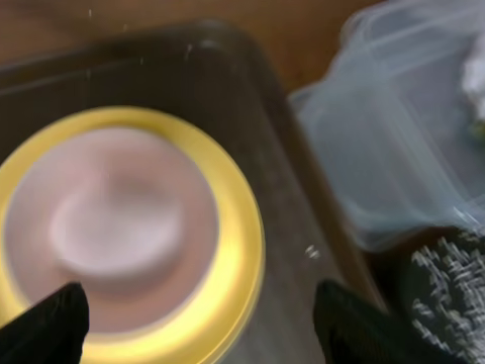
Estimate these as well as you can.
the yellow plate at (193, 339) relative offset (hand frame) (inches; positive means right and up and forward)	-0.1, -4.6, 3.1
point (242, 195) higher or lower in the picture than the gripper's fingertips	higher
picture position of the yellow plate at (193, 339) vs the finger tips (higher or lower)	lower
